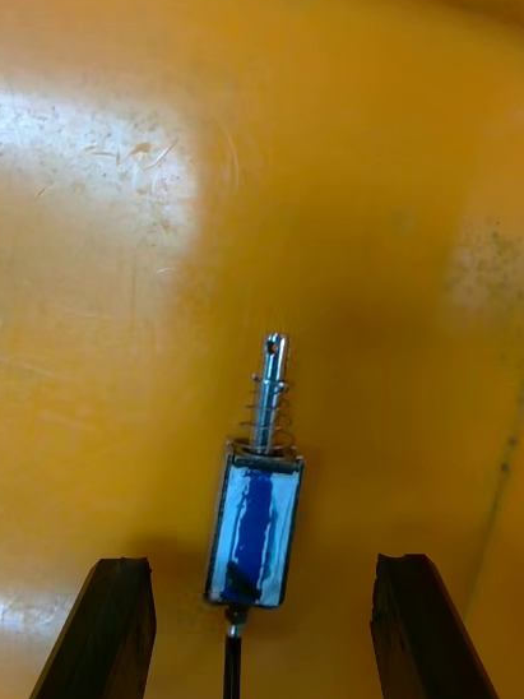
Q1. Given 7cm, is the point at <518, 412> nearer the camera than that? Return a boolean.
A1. false

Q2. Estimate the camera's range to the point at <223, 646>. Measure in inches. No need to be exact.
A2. It's about 5in away.

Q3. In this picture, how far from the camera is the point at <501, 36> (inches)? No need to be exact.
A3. The depth is 4in.

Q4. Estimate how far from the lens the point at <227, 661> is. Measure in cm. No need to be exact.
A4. The point at <227, 661> sits about 12cm away.

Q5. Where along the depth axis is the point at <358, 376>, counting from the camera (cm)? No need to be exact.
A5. I'd say 11cm.

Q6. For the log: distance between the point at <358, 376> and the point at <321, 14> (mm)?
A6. Roughly 75mm in a straight line.

